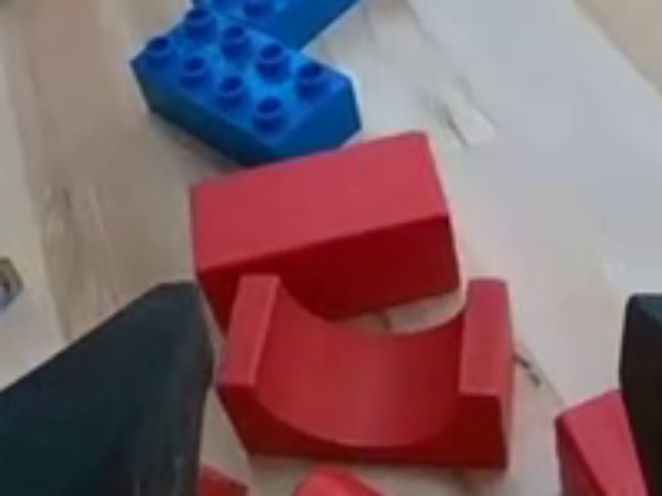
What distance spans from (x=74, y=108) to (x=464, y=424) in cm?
18.0

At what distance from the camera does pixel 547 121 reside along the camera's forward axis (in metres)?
0.301

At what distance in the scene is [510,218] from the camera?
0.925 ft

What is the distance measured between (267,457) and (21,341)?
3.13 inches

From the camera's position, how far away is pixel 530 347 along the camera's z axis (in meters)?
0.256

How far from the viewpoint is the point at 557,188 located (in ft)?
0.937

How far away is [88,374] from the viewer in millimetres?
85

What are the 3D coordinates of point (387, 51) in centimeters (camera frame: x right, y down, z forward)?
(1.7, -6.1, 33.3)

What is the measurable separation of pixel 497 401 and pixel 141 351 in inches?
5.50

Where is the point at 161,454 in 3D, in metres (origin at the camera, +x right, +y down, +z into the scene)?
(-0.014, 0.016, 0.089)

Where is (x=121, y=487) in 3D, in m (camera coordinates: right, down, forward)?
(-0.015, 0.017, 0.079)

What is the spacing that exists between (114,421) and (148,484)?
1.1 centimetres

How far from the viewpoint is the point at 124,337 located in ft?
0.308

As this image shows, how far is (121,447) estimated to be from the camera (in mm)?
78

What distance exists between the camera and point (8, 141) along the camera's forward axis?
1.120ft

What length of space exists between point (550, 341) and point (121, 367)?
0.183 m

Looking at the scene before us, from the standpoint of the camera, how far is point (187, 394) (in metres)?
0.097

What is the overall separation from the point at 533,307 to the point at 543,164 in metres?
0.047
